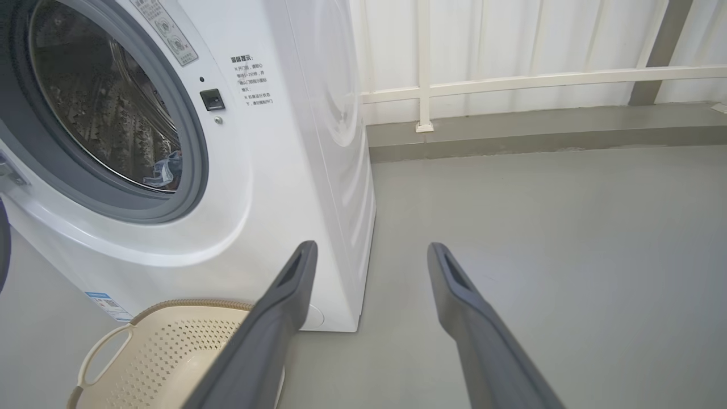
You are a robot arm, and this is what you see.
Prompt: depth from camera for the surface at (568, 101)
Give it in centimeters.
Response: 110.3 cm

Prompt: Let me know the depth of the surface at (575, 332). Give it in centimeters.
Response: 47.9 cm

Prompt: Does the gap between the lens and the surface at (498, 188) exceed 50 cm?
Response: yes

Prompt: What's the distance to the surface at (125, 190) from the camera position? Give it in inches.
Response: 18.6 in

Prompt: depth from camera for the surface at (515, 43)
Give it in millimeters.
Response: 952 mm

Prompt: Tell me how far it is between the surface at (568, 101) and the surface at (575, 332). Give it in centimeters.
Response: 99.3 cm

